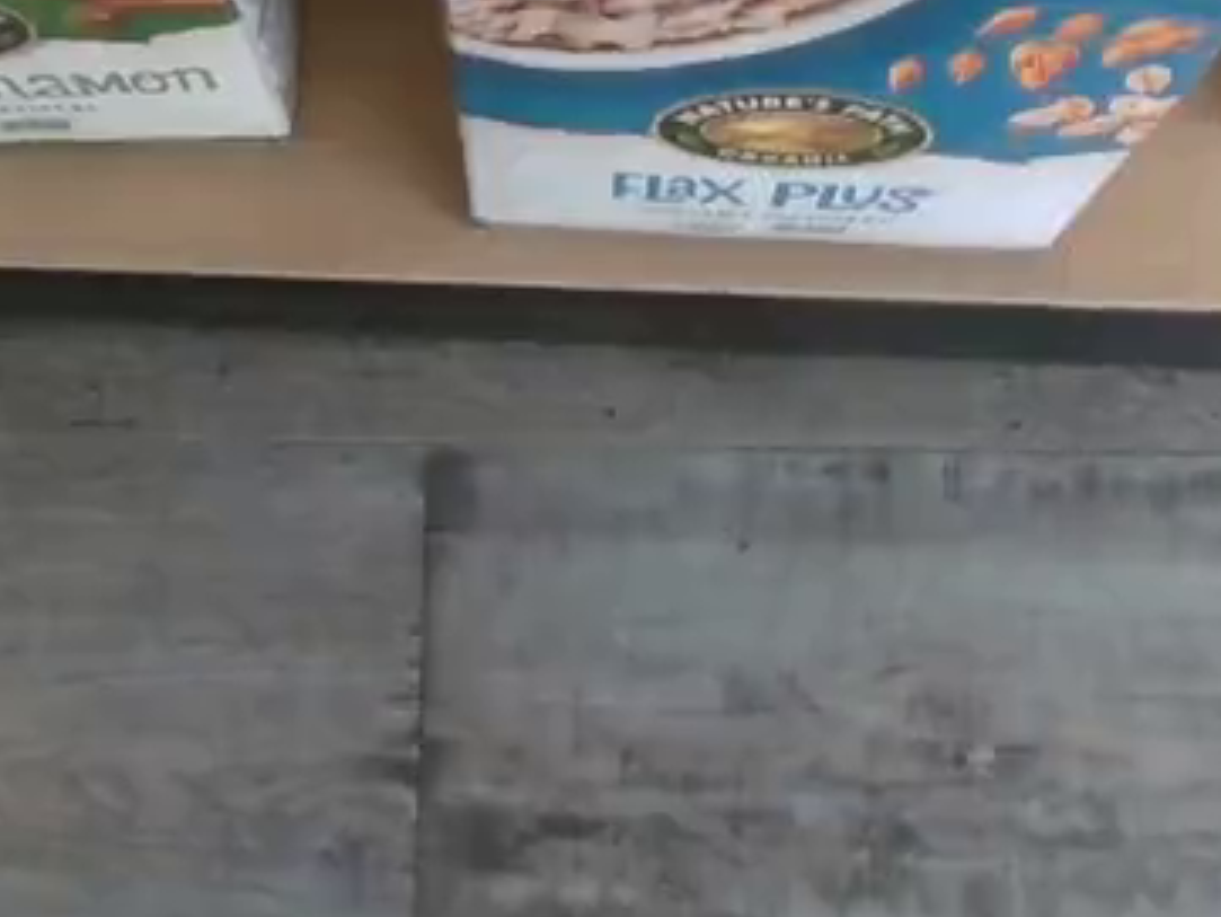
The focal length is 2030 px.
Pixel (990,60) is 4.8in above the shelf.
